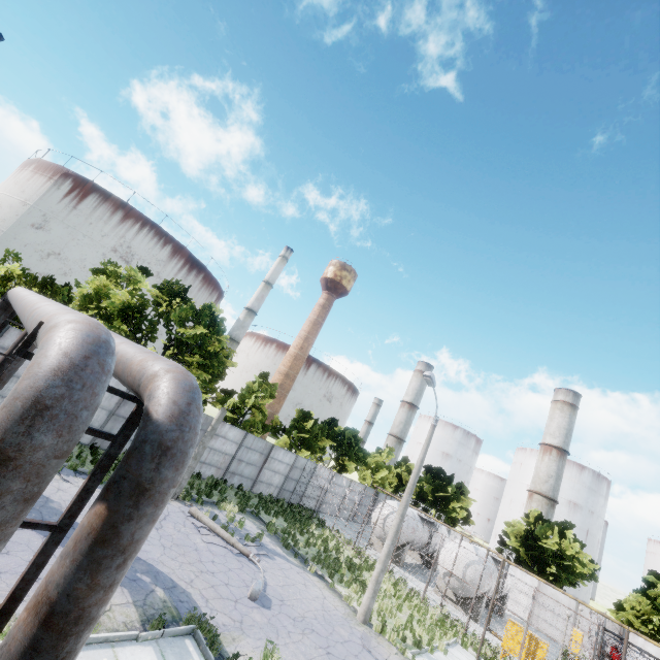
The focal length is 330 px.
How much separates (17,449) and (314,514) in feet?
89.6

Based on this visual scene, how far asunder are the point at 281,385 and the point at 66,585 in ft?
214

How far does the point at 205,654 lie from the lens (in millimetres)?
7633

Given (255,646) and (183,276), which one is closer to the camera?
(255,646)

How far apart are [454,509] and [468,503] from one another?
1.88 metres

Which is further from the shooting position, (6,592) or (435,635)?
(435,635)

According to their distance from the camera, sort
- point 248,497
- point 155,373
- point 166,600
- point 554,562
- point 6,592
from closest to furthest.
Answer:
point 155,373
point 6,592
point 166,600
point 248,497
point 554,562

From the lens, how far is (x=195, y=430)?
3369 mm

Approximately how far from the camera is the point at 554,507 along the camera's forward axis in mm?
69312

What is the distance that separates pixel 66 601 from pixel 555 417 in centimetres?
9314

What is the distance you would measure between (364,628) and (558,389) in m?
85.3

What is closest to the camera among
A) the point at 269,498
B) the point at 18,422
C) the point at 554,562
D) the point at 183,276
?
the point at 18,422

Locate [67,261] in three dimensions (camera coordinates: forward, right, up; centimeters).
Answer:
(6519, -5184, 1355)

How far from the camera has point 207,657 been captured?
7559 millimetres

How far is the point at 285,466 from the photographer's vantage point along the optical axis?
26688 mm

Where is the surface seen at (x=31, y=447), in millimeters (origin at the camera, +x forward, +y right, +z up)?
(2352, -2127, -834)

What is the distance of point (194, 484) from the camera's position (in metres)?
19.0

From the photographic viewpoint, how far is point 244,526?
17.2m

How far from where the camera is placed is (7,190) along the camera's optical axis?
68.2 m

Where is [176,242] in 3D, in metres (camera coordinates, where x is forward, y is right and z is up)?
(77.00, -35.73, 20.33)

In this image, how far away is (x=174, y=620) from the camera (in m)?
8.27

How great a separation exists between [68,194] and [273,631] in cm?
8585

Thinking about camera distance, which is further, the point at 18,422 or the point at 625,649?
the point at 625,649
